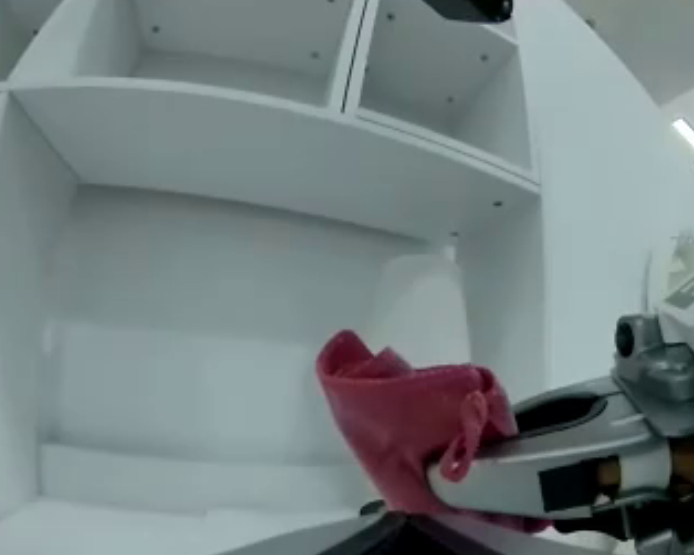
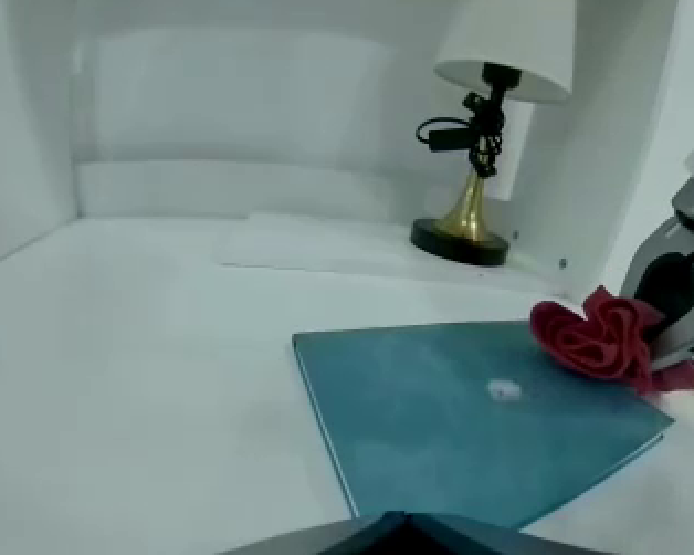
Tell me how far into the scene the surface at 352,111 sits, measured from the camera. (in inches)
19.1 in from the camera.
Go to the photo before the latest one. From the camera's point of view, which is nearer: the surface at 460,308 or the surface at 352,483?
The surface at 460,308 is the nearer one.
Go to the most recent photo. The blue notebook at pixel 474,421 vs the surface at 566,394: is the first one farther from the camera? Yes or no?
no
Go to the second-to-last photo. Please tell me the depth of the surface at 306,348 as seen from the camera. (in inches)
21.2 in from the camera.
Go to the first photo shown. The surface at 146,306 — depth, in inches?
It's about 19.7 in away.
